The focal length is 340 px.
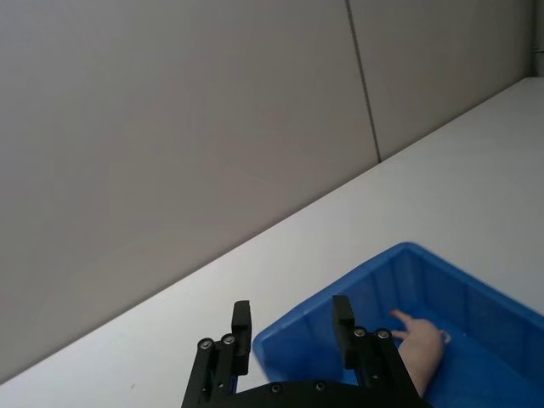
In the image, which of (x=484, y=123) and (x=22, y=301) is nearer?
(x=22, y=301)

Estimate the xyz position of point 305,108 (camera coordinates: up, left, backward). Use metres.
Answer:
(0.141, -0.050, -0.521)

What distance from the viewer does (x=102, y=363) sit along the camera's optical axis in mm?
396

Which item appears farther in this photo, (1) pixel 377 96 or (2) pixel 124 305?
(1) pixel 377 96

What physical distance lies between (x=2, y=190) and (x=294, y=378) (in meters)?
0.369

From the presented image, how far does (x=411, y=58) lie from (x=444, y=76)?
0.315 ft

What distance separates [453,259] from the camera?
371 millimetres

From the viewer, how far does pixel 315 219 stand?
20.63 inches

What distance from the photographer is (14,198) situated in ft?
1.237

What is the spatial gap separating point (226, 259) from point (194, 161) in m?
0.153

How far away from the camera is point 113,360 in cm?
39.5

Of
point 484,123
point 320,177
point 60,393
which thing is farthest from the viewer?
point 484,123

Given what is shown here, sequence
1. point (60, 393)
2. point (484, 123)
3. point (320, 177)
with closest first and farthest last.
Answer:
point (60, 393) → point (320, 177) → point (484, 123)

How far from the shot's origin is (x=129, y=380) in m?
0.365

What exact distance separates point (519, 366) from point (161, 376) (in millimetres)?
331

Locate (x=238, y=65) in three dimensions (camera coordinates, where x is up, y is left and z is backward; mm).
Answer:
(182, 47, -454)

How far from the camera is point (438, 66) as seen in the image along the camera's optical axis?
61.4 centimetres

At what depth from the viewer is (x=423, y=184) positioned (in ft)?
1.689

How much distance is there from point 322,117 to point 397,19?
20.6 cm

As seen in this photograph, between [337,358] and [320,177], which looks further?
[320,177]

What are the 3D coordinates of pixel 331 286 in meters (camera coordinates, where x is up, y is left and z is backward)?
(-0.077, -0.051, -0.293)

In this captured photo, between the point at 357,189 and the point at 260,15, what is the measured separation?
303 millimetres

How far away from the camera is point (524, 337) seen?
0.230m
